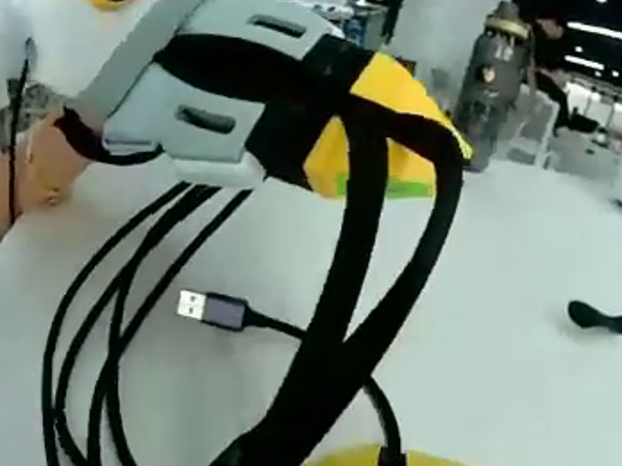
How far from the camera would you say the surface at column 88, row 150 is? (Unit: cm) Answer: around 16.0 cm
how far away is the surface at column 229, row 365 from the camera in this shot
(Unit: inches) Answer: around 5.8 in
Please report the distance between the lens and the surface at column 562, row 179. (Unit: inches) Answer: around 23.4 in
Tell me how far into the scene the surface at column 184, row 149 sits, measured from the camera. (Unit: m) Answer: around 0.119 m
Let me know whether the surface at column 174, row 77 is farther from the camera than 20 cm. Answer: no
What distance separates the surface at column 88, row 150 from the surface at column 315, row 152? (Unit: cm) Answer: around 12.4 cm
